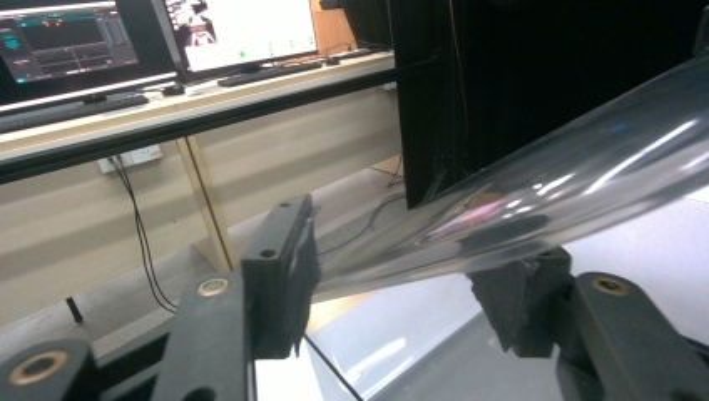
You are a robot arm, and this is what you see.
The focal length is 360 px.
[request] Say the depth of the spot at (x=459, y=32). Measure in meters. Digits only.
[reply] 1.219
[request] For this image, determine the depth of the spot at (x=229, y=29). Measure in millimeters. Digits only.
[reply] 1462
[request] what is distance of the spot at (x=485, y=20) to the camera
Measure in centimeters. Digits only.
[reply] 121.4
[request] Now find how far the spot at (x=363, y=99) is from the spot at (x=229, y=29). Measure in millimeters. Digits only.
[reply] 614
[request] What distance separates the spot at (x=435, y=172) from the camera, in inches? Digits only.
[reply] 59.3
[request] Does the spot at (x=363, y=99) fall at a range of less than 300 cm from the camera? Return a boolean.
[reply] true
